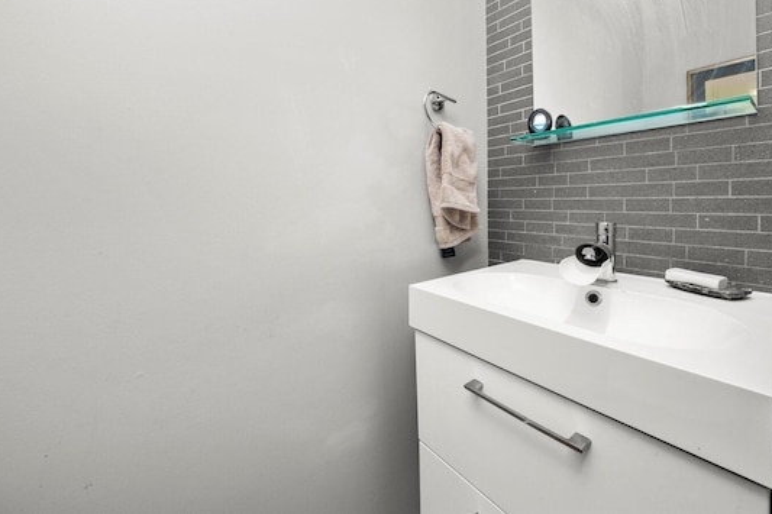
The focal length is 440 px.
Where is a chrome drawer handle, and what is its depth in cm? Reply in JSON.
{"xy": [569, 442], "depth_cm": 62.6}
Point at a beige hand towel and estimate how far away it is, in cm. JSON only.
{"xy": [452, 184], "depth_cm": 110.0}
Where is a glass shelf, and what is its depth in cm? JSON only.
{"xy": [645, 122], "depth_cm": 94.5}
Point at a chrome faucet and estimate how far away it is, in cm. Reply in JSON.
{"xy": [607, 248], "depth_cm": 88.1}
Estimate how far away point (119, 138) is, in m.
0.771
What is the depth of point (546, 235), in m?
1.156
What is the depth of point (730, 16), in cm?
83.3
